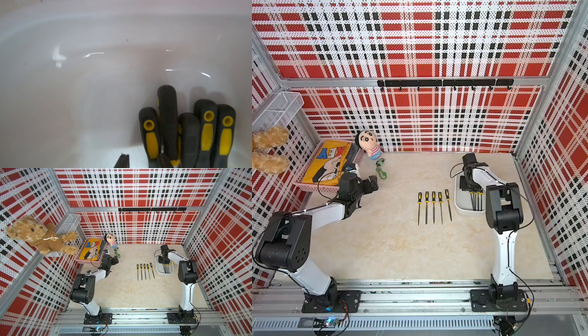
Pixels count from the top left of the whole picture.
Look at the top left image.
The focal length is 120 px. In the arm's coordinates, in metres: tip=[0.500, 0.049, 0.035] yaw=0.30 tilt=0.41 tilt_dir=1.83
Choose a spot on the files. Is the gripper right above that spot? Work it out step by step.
Files: at (207, 135)
Spot straight below the gripper: (141, 152)
Offset right in the picture ≈ 0.054 m
Offset up in the picture ≈ 0.022 m
Picture right, in the arm's axes = (cos(yaw), sin(yaw)) = (cos(0.30), sin(0.30)) = (0.955, 0.296)
Picture up, in the arm's axes = (-sin(yaw), cos(yaw)) = (-0.296, 0.955)
Move = offset right × picture right + offset up × picture up = 0.054 × (0.955, 0.296) + 0.022 × (-0.296, 0.955) = (0.045, 0.037) m
New position = tip + move = (0.500, 0.049) + (0.045, 0.037) = (0.545, 0.086) m
Distance to move = √(0.045² + 0.037²) = 0.058 m
Lined up (within 0.02 m)? 0.058 ≥ 0.02, so no
